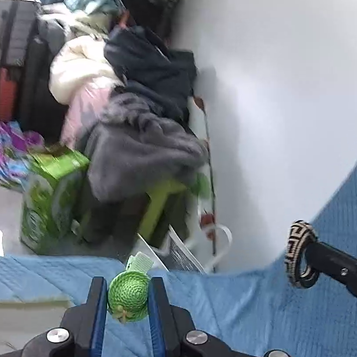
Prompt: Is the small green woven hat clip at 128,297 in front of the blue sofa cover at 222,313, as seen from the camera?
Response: yes

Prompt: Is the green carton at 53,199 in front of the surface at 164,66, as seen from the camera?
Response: yes

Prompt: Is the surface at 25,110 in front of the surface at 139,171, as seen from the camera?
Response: no

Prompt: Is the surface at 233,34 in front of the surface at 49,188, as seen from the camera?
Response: no

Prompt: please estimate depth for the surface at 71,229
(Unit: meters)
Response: The distance from the camera to the surface at 71,229 is 0.975 meters.

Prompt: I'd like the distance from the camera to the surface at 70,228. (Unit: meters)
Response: The camera is separated from the surface at 70,228 by 0.970 meters.

